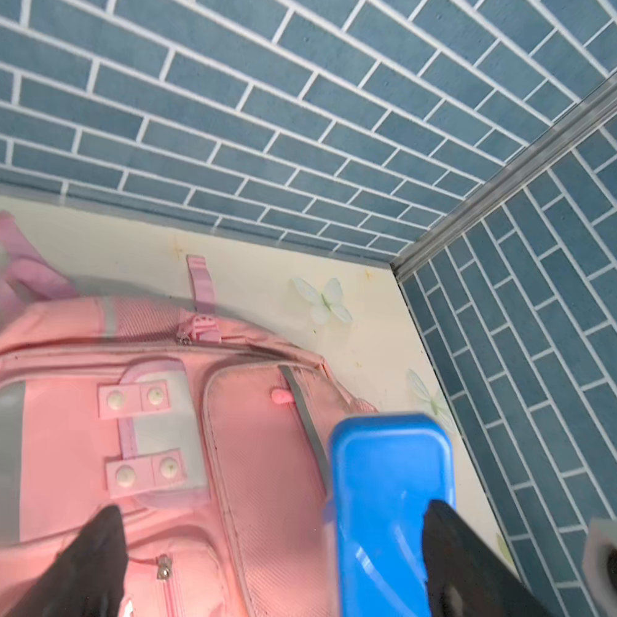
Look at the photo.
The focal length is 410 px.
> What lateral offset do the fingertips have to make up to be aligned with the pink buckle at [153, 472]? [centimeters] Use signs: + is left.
9.4
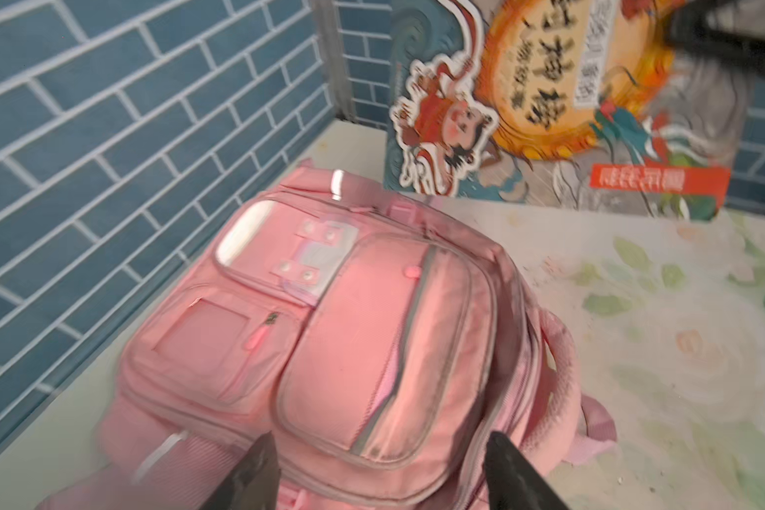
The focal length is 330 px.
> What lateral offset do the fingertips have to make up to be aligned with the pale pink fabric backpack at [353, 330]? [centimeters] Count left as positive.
2.8
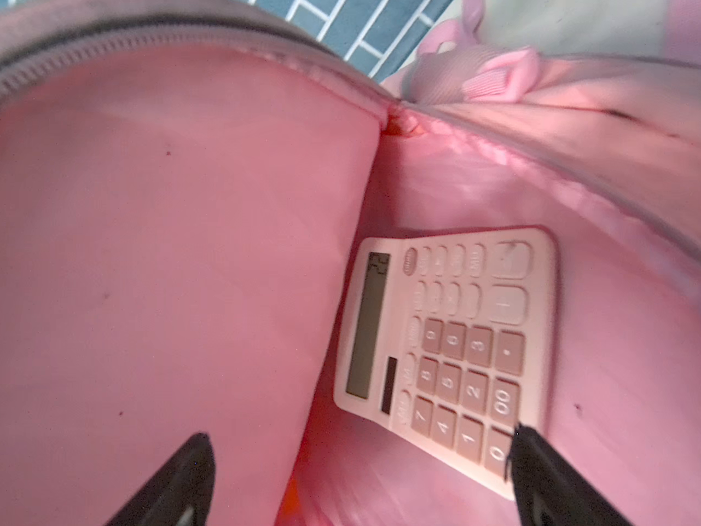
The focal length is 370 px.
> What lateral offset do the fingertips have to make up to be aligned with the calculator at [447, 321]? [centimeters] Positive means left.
-5.1
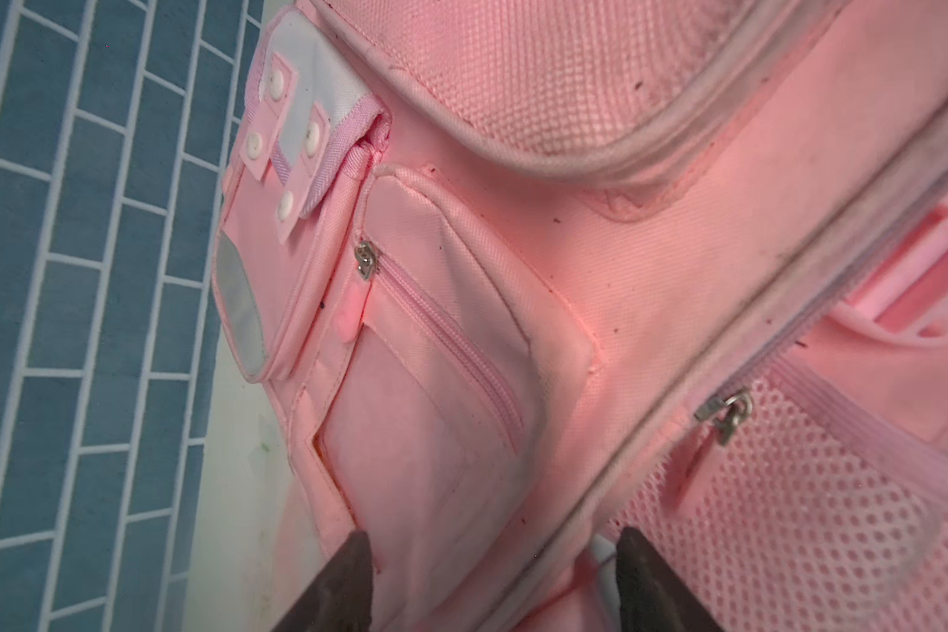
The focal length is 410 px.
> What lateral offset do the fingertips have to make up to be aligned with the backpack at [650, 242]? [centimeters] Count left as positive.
-4.0
